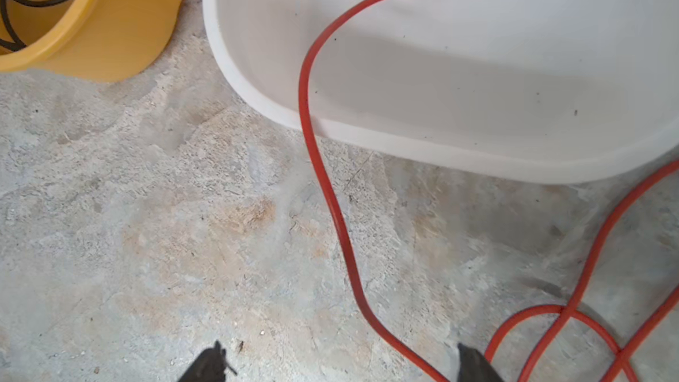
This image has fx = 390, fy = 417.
1. Trimming one side off the image so that the part of the white tub seen at (x=548, y=70) is cut out, which side goes, the left or right?
Right
2. Does moving the white tub seen at (x=548, y=70) to the image centre require decreasing its x-coordinate?
Yes
